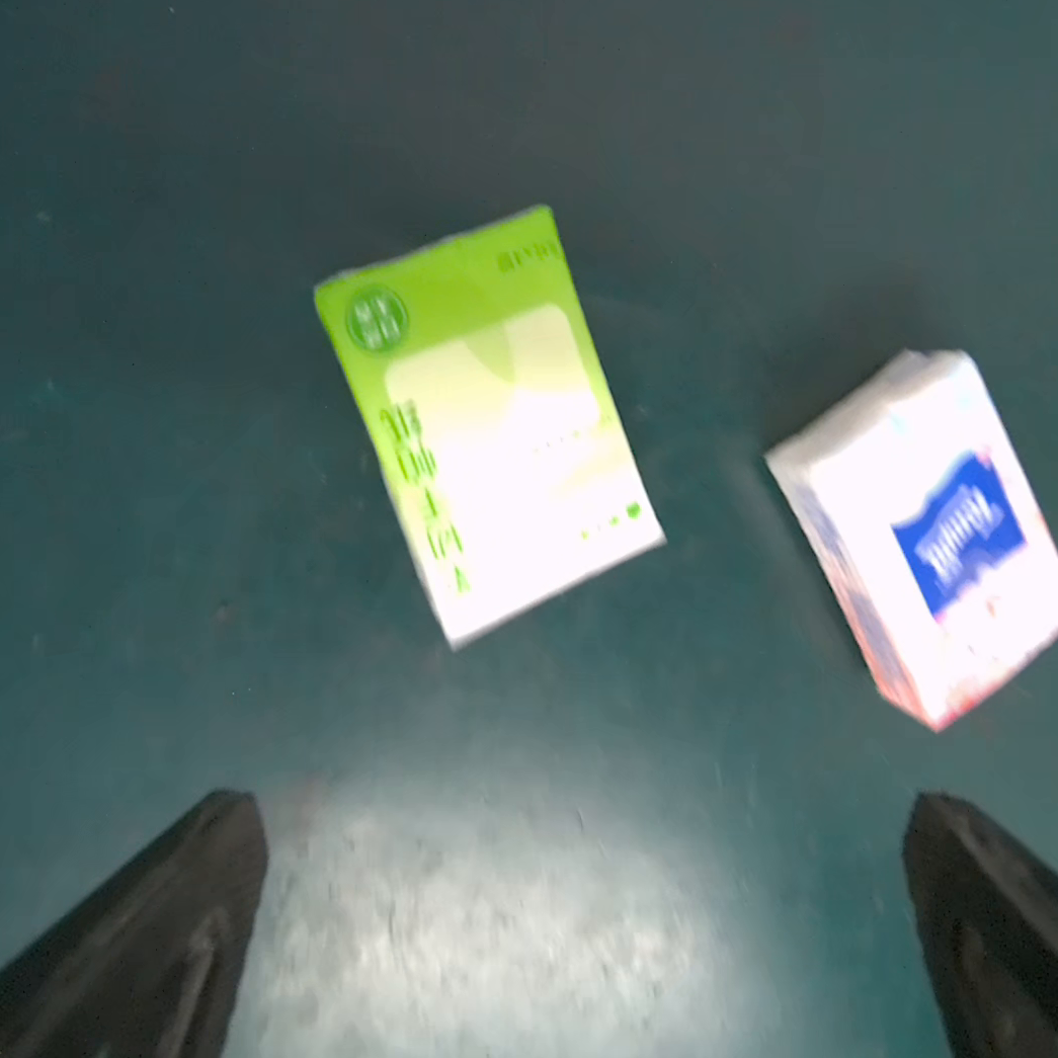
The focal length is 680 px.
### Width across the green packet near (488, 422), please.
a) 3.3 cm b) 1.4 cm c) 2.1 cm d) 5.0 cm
d)

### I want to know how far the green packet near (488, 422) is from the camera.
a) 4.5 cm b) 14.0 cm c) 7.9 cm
b)

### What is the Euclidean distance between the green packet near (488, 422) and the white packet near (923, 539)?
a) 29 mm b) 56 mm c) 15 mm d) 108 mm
d)

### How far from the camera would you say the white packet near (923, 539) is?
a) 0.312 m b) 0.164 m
b)

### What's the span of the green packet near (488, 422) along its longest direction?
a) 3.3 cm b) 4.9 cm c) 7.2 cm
c)

